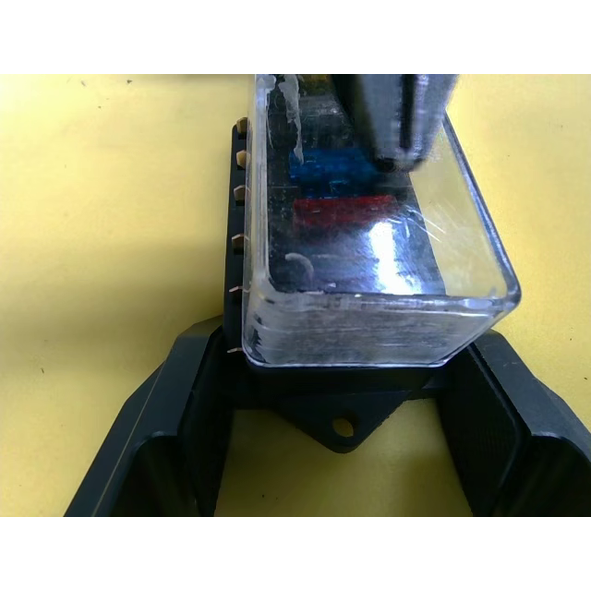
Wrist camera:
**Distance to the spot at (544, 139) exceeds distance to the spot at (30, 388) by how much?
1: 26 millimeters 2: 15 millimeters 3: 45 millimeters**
3

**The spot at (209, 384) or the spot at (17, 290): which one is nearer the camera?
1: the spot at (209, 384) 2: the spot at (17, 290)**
1

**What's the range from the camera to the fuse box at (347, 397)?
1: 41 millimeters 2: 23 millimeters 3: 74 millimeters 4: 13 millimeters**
3

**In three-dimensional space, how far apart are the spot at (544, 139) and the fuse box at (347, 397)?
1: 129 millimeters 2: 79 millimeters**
1

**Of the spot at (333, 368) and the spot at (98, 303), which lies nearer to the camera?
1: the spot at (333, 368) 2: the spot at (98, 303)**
1

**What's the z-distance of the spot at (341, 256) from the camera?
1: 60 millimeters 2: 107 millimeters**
1

